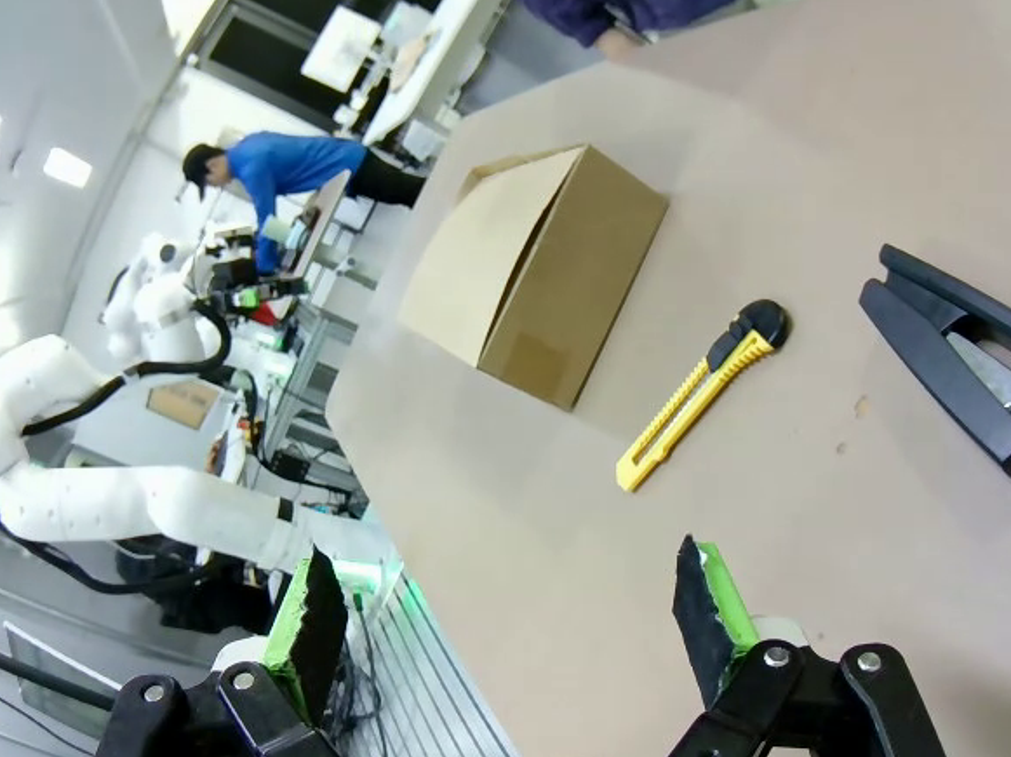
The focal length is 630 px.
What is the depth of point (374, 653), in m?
0.894
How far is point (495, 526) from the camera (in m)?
0.518
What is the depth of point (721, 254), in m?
0.403
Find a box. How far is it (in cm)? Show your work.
Location: (521, 281)
Endpoints: (479, 368), (589, 147)
Span in the image = sqrt((589 - 479)**2 + (368 - 147)**2) = 247 px
Real span ~ 18.2 cm
Distance from the camera = focal length * real span / span in the image = 630 * 18.2 / 247 = 46.4 cm
